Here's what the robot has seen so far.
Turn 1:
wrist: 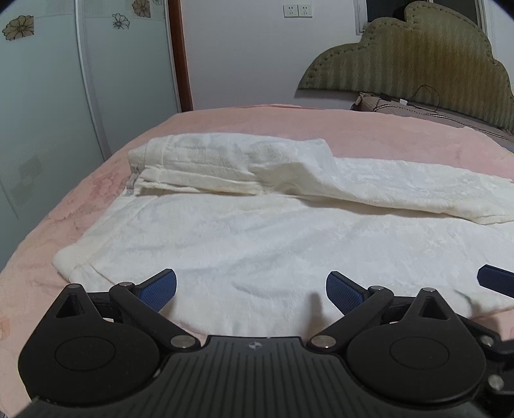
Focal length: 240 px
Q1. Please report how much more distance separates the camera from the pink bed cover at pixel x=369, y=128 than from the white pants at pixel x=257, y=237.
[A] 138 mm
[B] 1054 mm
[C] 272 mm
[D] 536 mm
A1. [C] 272 mm

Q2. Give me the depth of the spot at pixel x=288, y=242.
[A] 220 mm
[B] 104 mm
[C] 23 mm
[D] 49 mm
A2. [A] 220 mm

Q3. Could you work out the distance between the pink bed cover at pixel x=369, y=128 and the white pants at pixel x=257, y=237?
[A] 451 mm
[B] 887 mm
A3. [A] 451 mm

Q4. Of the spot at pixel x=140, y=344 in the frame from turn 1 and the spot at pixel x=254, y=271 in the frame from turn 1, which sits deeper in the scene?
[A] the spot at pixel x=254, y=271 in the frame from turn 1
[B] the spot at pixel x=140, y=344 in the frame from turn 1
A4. [A] the spot at pixel x=254, y=271 in the frame from turn 1

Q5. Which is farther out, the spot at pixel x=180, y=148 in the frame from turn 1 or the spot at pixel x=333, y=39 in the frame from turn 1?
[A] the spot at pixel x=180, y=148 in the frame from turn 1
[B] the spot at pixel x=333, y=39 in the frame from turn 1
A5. [B] the spot at pixel x=333, y=39 in the frame from turn 1

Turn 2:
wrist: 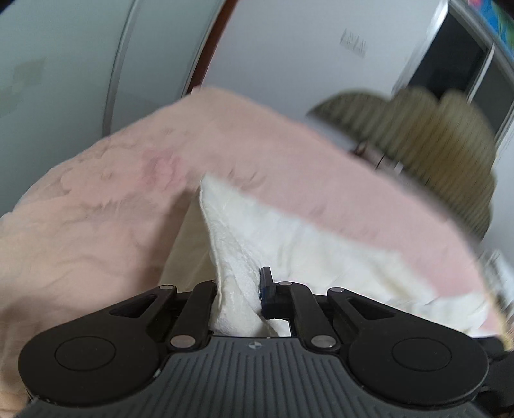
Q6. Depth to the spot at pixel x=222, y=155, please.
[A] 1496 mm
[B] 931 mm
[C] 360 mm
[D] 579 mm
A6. [C] 360 mm

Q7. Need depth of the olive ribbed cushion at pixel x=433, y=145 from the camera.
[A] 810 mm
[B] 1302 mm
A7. [B] 1302 mm

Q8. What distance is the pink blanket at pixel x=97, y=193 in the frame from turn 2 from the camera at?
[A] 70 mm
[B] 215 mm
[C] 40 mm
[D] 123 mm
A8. [B] 215 mm

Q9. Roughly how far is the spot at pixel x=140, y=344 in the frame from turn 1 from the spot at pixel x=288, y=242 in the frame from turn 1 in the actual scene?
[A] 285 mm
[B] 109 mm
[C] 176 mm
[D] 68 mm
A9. [C] 176 mm

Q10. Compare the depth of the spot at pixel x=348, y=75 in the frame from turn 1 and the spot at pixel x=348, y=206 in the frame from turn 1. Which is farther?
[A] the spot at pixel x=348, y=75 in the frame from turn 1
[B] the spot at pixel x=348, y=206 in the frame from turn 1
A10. [A] the spot at pixel x=348, y=75 in the frame from turn 1

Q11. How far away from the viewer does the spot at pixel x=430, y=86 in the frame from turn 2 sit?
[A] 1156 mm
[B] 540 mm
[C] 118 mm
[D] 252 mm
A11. [A] 1156 mm

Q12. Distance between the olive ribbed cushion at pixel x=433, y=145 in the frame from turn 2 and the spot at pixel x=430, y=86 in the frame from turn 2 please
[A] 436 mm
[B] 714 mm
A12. [A] 436 mm

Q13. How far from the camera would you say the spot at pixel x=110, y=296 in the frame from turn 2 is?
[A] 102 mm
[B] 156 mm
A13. [B] 156 mm

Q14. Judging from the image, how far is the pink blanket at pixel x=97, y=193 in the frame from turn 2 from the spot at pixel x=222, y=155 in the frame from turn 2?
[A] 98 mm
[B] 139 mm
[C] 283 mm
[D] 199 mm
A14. [D] 199 mm

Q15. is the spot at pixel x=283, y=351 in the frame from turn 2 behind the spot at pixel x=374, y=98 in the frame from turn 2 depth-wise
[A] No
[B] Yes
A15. [A] No

